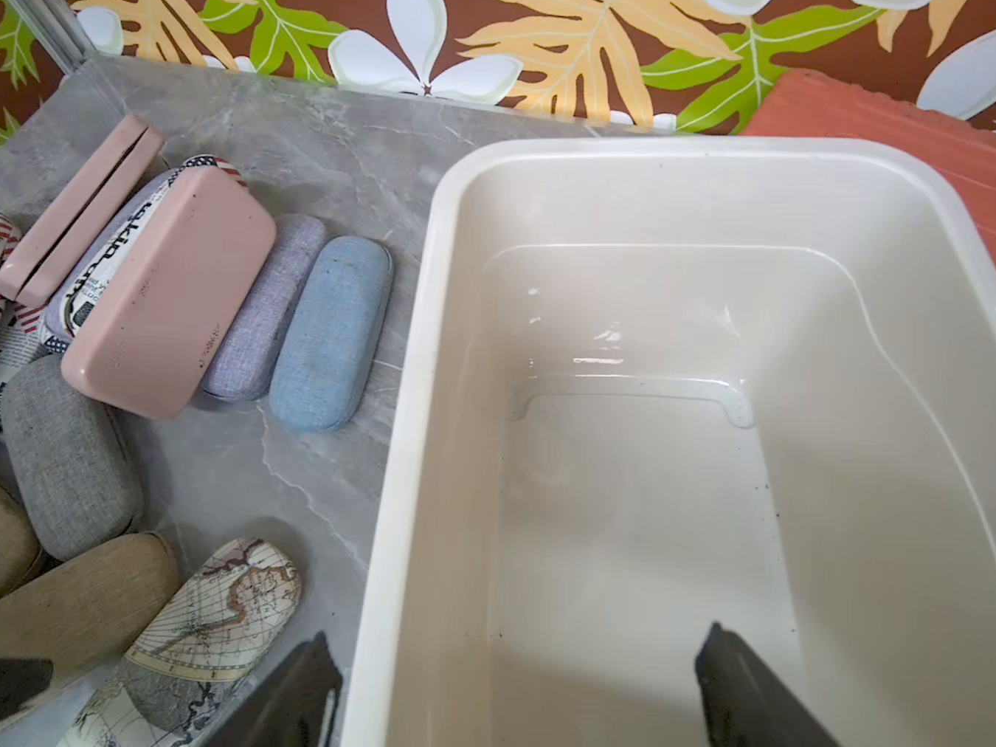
In the image, the light blue case at column 330, row 342 is, relative to the pink case at column 138, row 357, on the right.
To reach the pink case at column 138, row 357, the cream-white plastic tub at column 728, row 410 would have to move horizontally in the image, toward the left.
